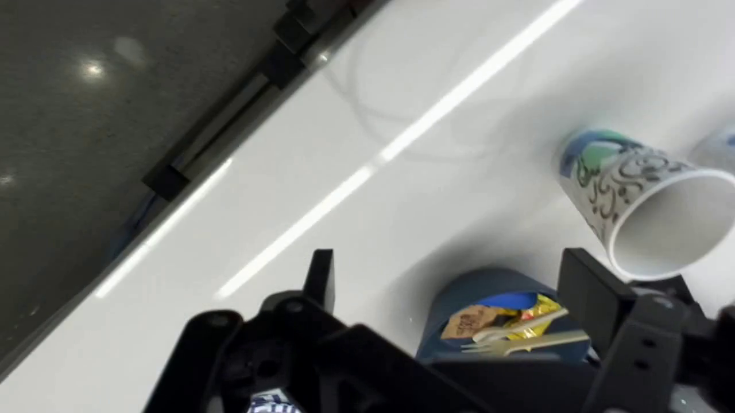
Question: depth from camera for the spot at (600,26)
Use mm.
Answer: Around 302 mm.

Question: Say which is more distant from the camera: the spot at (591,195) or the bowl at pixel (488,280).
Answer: It's the bowl at pixel (488,280).

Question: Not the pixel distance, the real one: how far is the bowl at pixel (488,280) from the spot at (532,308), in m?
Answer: Close to 0.065 m.

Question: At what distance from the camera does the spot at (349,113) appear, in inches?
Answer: Maybe 12.7 in.

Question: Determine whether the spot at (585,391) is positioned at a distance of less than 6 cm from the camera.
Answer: no

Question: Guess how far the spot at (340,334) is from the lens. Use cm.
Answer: Estimated at 9.6 cm.

